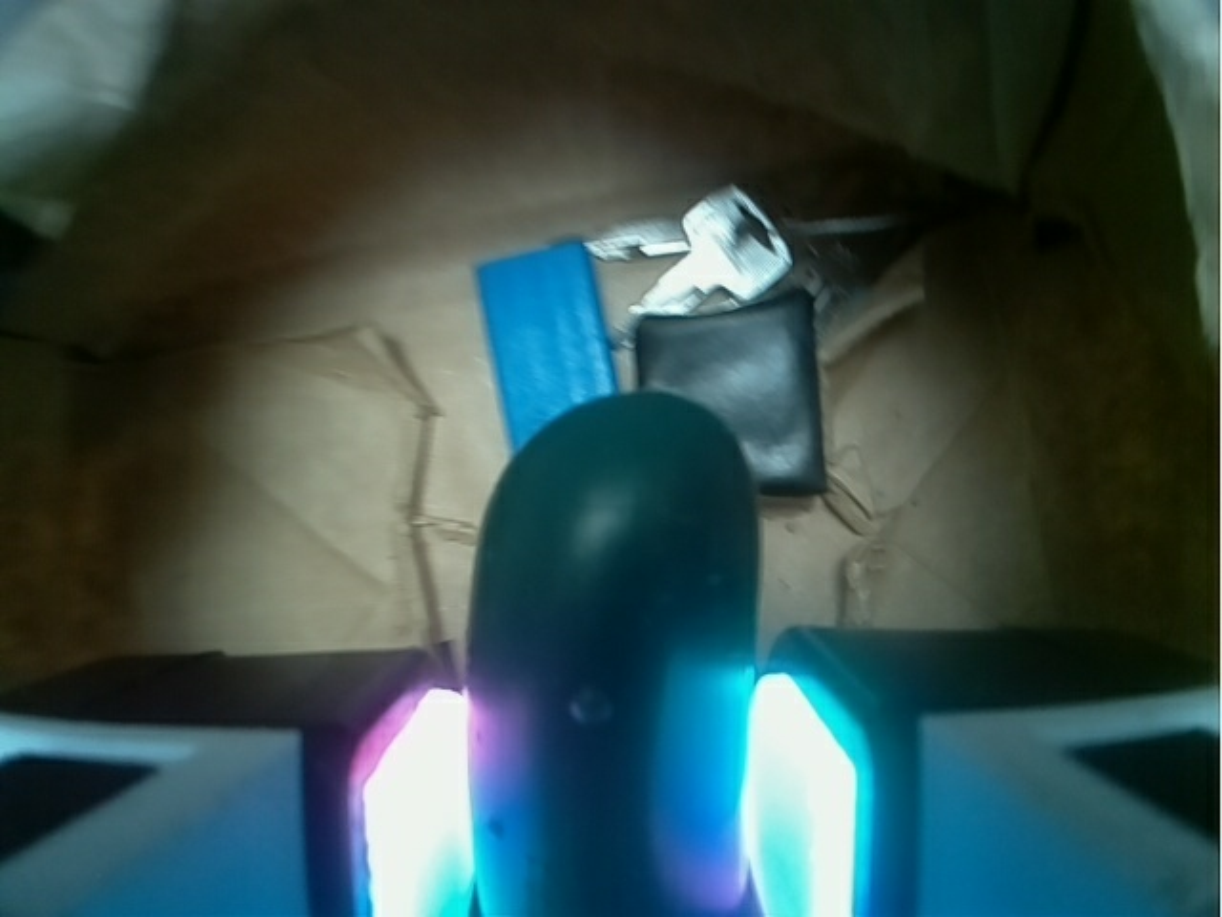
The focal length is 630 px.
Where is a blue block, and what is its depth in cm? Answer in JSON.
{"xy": [548, 344], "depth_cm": 15.8}
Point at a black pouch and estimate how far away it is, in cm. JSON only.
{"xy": [745, 363], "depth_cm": 14.3}
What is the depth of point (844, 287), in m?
0.154
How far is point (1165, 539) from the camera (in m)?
0.134
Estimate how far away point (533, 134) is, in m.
0.140
